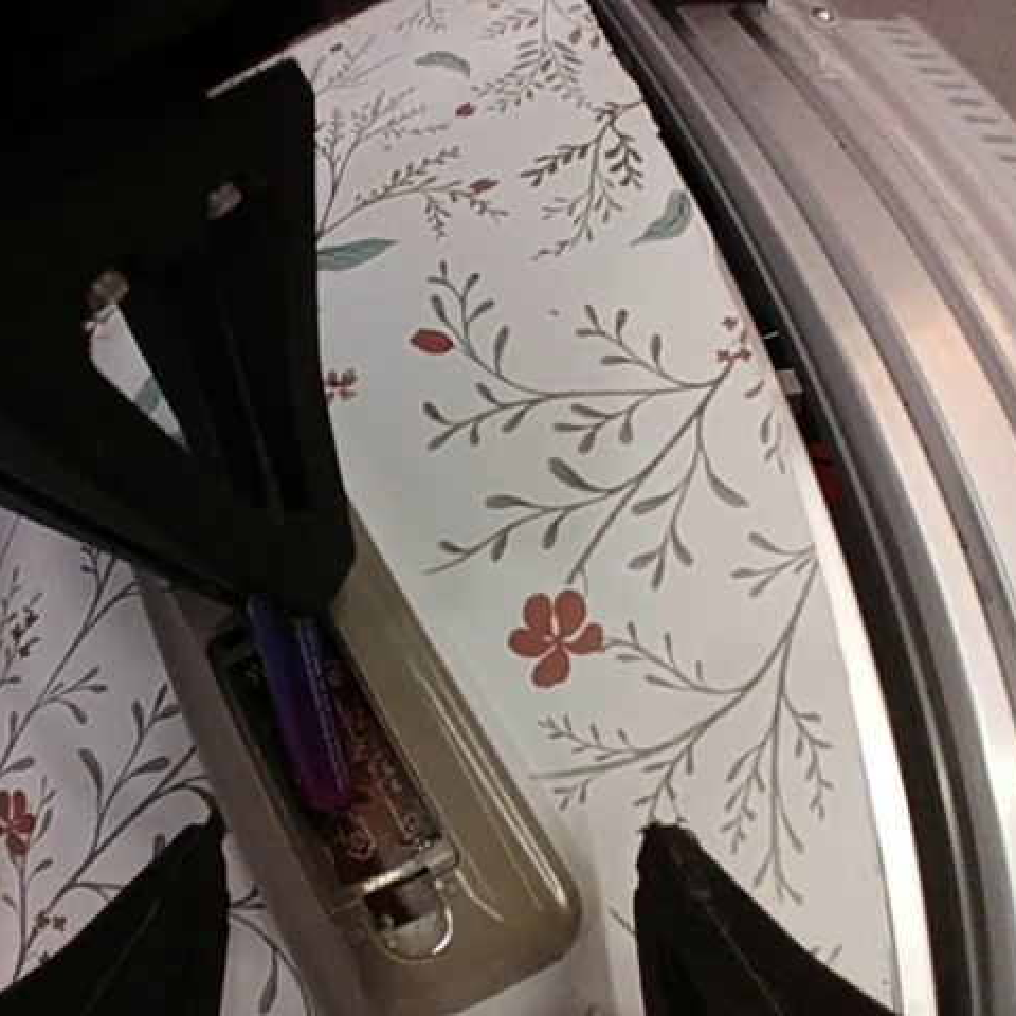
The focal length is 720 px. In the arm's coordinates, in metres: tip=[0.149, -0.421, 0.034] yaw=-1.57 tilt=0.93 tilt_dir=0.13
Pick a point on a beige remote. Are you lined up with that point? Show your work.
Beige remote: pixel (468, 773)
Going straight down, the gripper lands at: (444, 860)
Gap right in the image ~ 0.004 m
Gap up in the image ~ 0.014 m
Image right, in the arm's axes = (cos(yaw), sin(yaw)) = (cos(-1.57), sin(-1.57)) = (0.001, -1.000)
Image up, in the arm's axes = (-sin(yaw), cos(yaw)) = (1.000, 0.001)
Move = gap right * image right + gap up * image up = 0.004 * (0.001, -1.000) + 0.014 * (1.000, 0.001) = (0.014, -0.004) m
New position = tip + move = (0.149, -0.421) + (0.014, -0.004) = (0.163, -0.425) m
Distance to move = sqrt(0.014**2 + (-0.004)**2) = 0.015 m
Lined up (within 0.02 m)? 0.015 < 0.02, so yes
